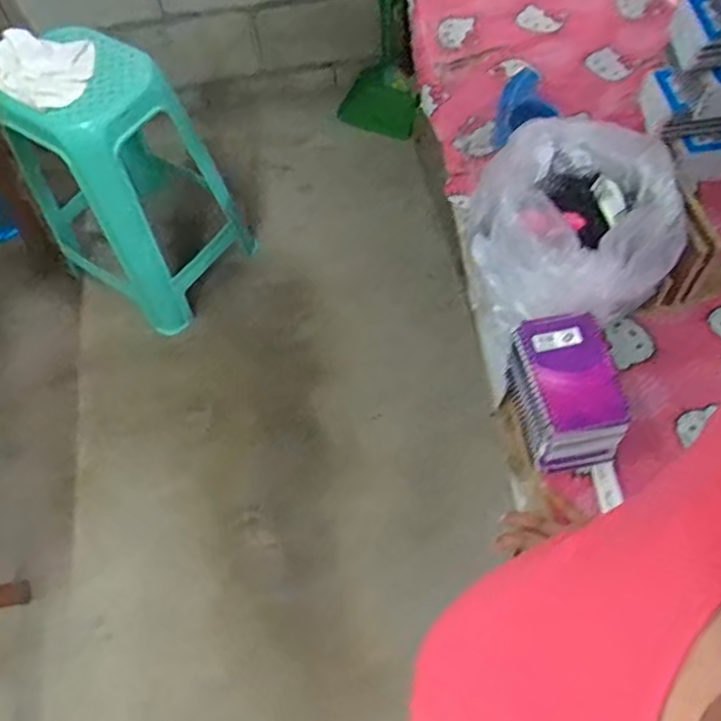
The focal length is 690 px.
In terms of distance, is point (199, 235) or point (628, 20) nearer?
point (628, 20)

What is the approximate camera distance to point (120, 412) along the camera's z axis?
1620 millimetres

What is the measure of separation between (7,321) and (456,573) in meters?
1.273

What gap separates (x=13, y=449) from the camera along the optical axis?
1689 mm

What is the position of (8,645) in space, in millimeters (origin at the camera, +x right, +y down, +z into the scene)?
(-701, 568, 1379)

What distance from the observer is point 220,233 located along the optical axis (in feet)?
5.638

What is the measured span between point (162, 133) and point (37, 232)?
0.418 meters

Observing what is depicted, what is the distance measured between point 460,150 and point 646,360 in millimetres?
460

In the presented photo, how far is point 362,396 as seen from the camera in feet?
5.471

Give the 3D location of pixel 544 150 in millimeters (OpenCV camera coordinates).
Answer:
(225, -257, 847)

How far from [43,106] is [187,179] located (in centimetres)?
55.3

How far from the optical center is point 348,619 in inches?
54.25

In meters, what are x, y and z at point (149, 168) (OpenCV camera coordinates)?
(-0.553, -0.502, 1.814)

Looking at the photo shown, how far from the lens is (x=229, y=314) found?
172.0cm

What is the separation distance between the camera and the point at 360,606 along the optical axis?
4.518ft

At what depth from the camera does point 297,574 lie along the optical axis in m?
1.377

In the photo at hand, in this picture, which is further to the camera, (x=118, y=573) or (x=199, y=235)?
(x=199, y=235)

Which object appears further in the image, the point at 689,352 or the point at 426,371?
the point at 426,371

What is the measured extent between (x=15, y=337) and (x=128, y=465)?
489 mm

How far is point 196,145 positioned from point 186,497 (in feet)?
2.595

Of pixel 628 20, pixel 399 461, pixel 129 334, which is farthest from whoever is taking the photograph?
pixel 129 334

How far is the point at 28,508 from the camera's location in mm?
1659

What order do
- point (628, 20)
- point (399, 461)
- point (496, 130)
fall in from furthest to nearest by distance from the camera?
point (399, 461), point (628, 20), point (496, 130)
